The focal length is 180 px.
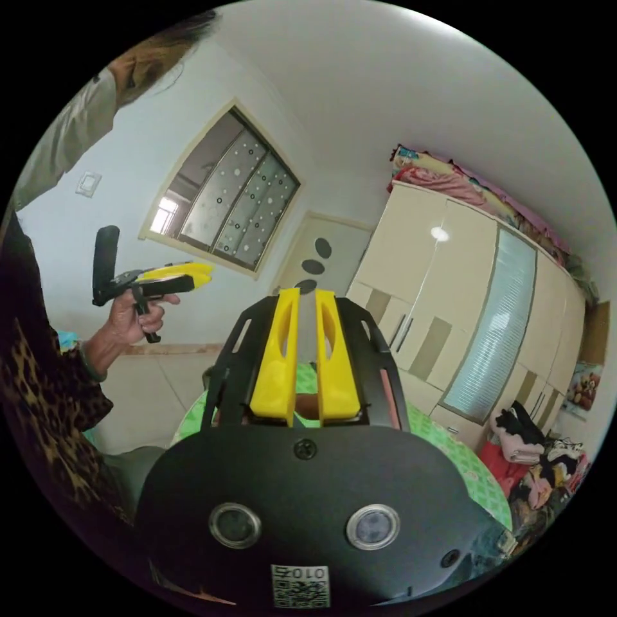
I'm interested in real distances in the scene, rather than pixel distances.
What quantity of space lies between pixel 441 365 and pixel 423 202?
4.711ft

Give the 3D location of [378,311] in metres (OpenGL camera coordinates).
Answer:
(0.559, 0.027, -1.408)

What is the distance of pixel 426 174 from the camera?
1210 mm

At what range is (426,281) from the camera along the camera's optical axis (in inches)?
49.44

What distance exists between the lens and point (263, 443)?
0.149 ft

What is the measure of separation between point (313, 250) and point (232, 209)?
1249 millimetres

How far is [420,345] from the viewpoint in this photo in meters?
1.231

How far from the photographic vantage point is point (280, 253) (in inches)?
106.93

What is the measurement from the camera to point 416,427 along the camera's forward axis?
0.734 m

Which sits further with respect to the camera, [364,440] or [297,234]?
[297,234]

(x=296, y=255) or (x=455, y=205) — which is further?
(x=296, y=255)

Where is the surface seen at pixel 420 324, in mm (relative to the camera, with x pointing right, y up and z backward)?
(865, -75, -1249)

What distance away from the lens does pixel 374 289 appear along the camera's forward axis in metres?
1.441

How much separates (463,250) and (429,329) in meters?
0.744

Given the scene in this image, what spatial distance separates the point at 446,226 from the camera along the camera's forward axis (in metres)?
1.186

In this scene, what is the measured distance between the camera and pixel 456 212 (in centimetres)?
113.8

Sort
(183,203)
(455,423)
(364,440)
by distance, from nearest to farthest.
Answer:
(364,440), (455,423), (183,203)

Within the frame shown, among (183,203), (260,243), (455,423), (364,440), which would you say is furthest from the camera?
(260,243)

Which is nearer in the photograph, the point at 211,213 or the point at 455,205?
the point at 455,205

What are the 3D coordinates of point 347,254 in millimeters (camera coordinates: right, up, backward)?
(498, 799, -2274)

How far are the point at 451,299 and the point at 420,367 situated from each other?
0.593 meters

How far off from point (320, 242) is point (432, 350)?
200.5 centimetres

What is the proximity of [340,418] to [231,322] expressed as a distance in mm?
2806
